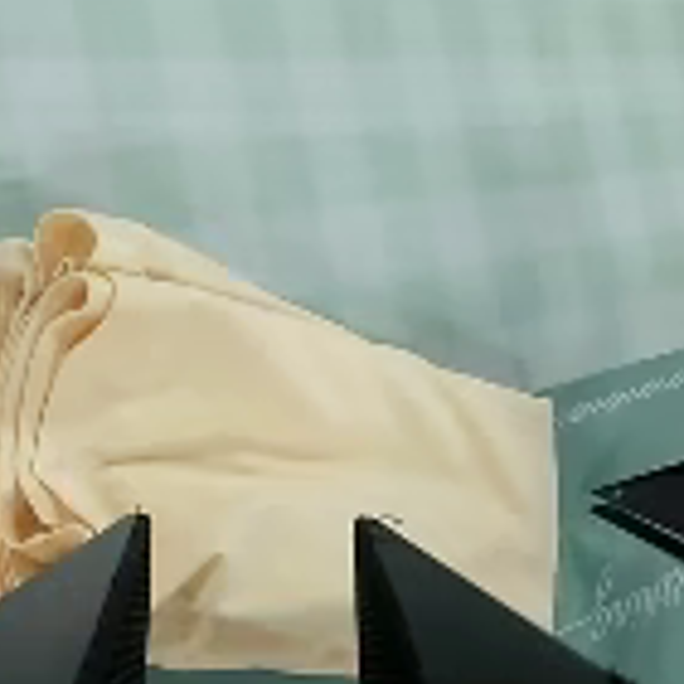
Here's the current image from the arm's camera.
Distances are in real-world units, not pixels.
the spot at (x=46, y=458) ↔ the spot at (x=26, y=31) distance - 185 millimetres
range the spot at (x=671, y=439) to the spot at (x=676, y=60) - 264 millimetres
the spot at (x=439, y=191) vs the spot at (x=26, y=31) closest - the spot at (x=26, y=31)
the spot at (x=676, y=60) camera depth - 816 millimetres
the spot at (x=46, y=458) camera depth - 433 millimetres
distance camera to the spot at (x=143, y=448) - 458 millimetres
true distance the spot at (x=143, y=448) to the spot at (x=439, y=191) - 256 millimetres
